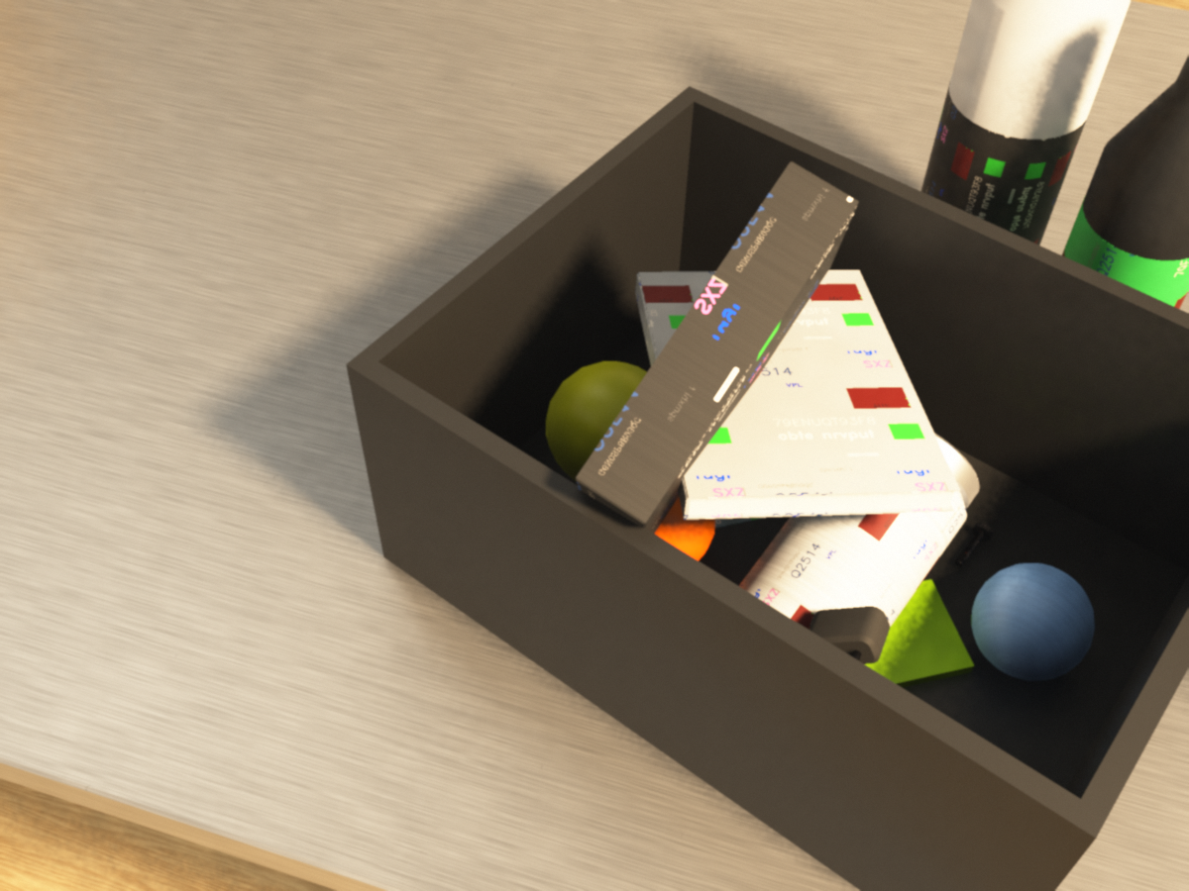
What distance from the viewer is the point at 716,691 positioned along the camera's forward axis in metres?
0.618

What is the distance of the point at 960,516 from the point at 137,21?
0.847m

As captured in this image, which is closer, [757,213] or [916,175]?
[757,213]

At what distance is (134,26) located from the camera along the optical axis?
3.713ft

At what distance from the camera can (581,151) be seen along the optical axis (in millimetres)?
1029

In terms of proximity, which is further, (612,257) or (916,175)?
(916,175)

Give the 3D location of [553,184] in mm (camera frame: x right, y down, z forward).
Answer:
(-32, -202, 1003)

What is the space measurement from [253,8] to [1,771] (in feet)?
2.366

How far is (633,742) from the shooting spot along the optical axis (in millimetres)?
705

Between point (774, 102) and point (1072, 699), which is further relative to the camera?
point (774, 102)

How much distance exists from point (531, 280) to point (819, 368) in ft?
0.562

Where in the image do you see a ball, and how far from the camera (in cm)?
(1032, 622), 68.6 cm

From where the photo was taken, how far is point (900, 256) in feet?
2.512

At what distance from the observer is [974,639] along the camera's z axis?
74.6cm

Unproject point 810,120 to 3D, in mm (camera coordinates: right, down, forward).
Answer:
(176, -266, 1060)

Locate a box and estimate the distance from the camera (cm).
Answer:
(718, 347), 59.0 cm

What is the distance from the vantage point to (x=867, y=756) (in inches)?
22.34

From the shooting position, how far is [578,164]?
1.019m

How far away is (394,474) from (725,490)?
18.9 cm
